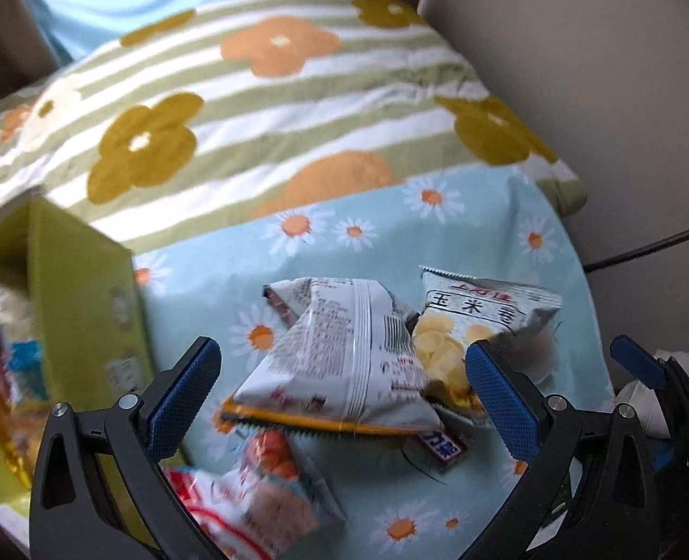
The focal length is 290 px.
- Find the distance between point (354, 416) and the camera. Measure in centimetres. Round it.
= 14
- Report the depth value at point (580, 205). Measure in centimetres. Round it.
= 44
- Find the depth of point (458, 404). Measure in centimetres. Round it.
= 16
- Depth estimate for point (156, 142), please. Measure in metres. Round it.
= 0.43
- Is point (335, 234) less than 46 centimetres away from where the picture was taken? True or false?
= true
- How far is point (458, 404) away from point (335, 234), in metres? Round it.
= 0.16
